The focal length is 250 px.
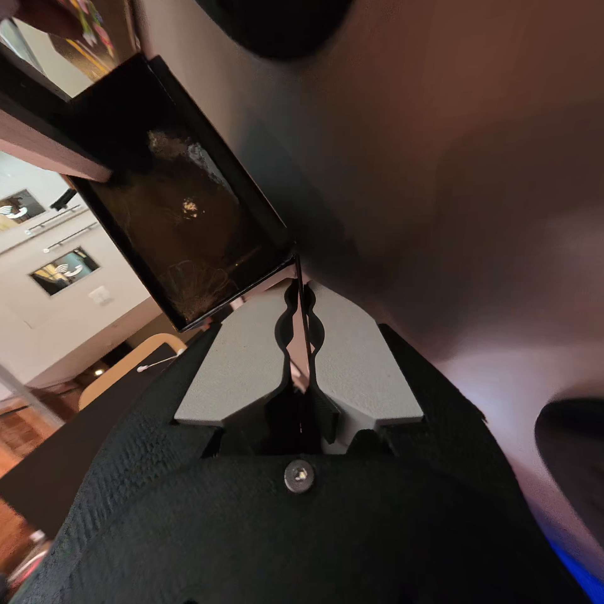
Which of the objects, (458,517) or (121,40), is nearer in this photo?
(458,517)

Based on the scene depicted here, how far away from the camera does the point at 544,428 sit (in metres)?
0.14

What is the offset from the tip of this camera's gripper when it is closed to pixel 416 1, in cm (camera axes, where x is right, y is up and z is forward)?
(3.5, 7.9, -6.9)

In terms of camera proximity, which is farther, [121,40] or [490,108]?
[121,40]

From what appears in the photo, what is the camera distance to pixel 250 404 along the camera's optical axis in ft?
0.22

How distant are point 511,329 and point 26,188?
5989mm

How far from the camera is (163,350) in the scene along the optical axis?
0.54 metres

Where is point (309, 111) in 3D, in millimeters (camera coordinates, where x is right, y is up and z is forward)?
(3, 93, 124)

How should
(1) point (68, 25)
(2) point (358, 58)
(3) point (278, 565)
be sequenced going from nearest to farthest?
(3) point (278, 565), (2) point (358, 58), (1) point (68, 25)

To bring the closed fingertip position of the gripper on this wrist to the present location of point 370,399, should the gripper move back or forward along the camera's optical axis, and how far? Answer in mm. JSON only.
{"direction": "back", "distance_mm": 76}

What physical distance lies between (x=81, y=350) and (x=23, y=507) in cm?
462.1

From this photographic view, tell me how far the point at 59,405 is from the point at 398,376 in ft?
18.74

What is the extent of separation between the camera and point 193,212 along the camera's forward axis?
112 mm

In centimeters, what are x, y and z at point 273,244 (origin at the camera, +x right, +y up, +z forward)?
(-1.2, 2.5, 11.2)

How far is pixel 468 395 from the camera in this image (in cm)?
18.2

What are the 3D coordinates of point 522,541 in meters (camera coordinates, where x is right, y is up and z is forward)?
(0.038, -0.042, 0.044)

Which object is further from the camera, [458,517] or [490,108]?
[490,108]

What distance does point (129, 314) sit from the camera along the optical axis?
4277 millimetres

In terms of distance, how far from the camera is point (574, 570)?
22.1cm

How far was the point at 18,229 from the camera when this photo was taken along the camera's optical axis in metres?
3.78

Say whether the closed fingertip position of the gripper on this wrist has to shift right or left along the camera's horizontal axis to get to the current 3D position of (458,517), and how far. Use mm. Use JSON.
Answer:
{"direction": "right", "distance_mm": 28}

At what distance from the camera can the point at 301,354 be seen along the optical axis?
18.02 inches

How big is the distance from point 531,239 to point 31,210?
5.82 m

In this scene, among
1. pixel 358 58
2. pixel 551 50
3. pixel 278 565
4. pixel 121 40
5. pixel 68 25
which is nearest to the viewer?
pixel 278 565

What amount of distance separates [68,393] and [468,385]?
606.4 centimetres

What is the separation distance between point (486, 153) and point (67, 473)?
2.620ft

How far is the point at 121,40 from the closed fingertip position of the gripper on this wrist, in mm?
232
